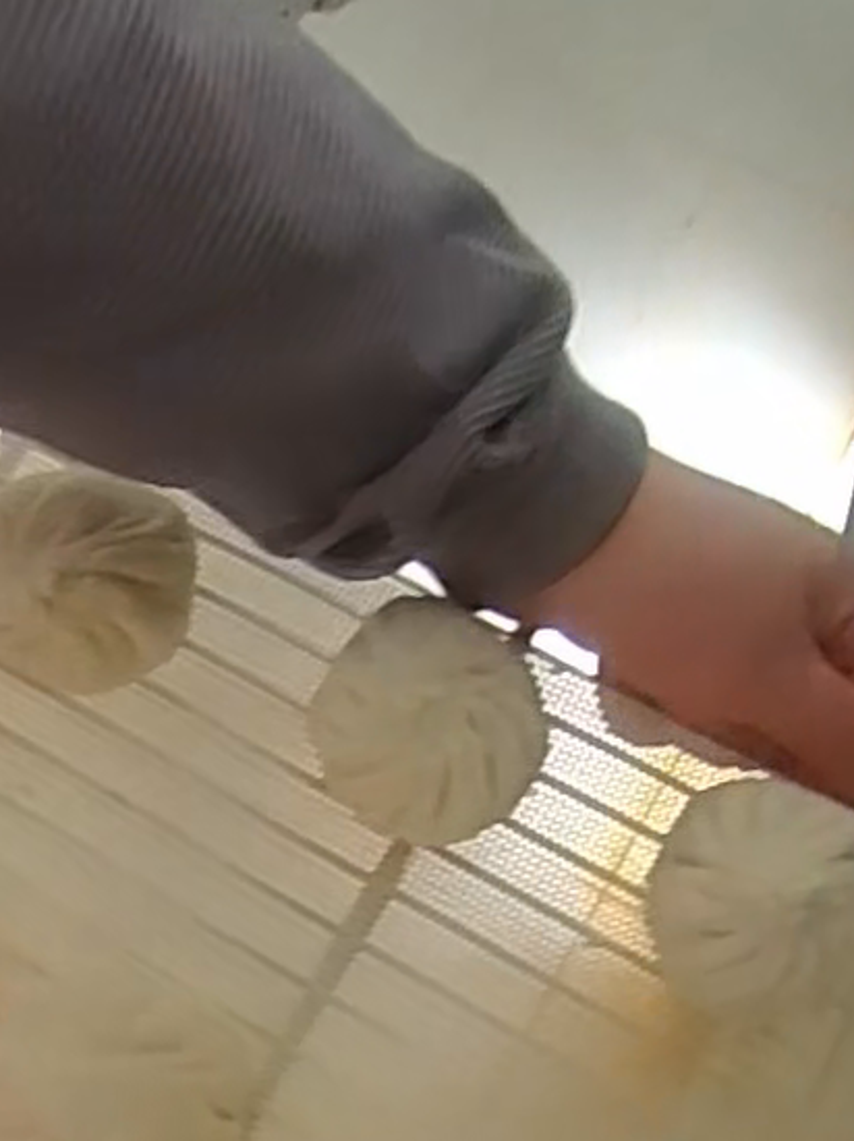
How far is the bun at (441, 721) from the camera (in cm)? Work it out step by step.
Endpoints: (427, 596), (427, 847)
True size ≈ 5.8 cm
Size in pixels = 847 - 596 = 251 px
Focal length ≈ 1440 px
Depth = focal length × true size / size in pixels = 1440 × 5.8 / 251 = 33.3 cm
